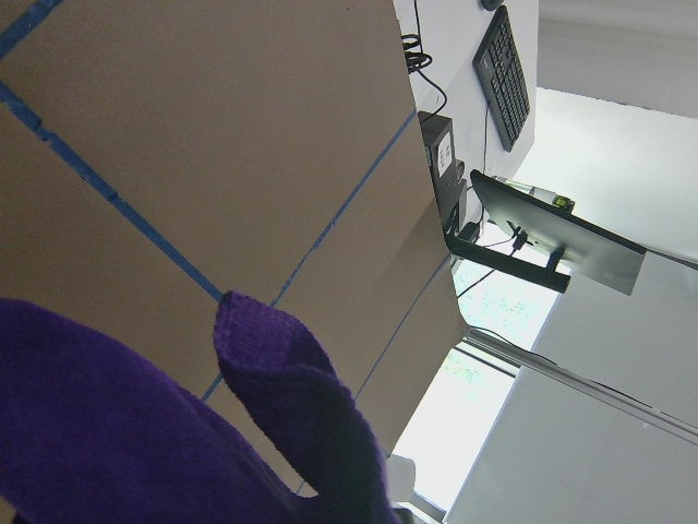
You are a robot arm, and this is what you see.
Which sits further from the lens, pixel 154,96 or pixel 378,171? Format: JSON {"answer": "pixel 378,171"}
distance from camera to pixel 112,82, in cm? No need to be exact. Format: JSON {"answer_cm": 37}
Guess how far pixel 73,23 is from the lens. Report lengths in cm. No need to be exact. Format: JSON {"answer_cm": 34}
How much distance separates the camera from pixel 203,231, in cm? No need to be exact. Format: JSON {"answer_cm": 50}
